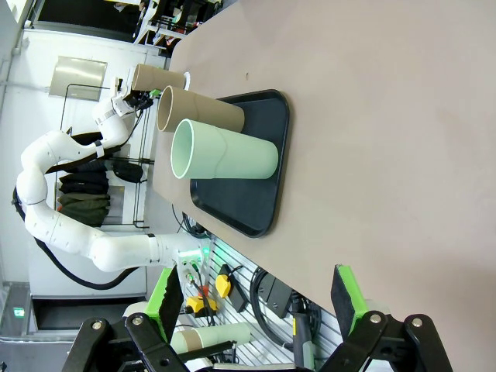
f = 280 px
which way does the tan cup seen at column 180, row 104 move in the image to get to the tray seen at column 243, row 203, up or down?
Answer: Down
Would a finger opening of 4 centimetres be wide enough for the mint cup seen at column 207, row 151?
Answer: No
